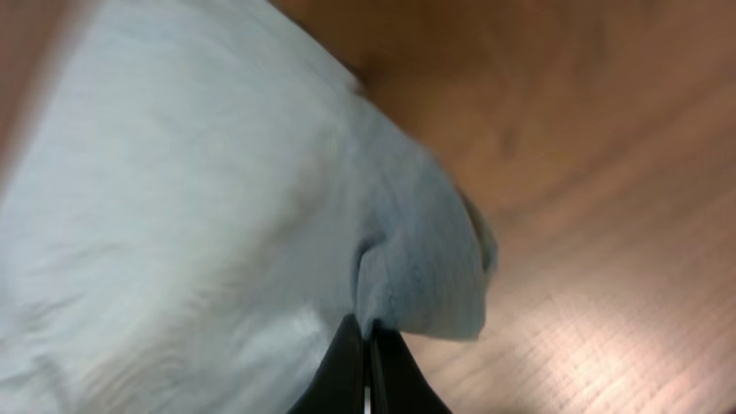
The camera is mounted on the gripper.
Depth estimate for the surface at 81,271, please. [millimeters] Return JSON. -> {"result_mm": 339}
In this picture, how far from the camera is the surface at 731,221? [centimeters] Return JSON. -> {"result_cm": 20.9}
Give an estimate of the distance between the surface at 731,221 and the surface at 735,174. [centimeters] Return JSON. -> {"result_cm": 2.7}
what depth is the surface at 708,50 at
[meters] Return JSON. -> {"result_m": 0.203}
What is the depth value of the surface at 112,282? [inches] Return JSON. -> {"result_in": 13.1}
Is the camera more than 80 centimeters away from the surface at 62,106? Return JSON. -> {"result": false}
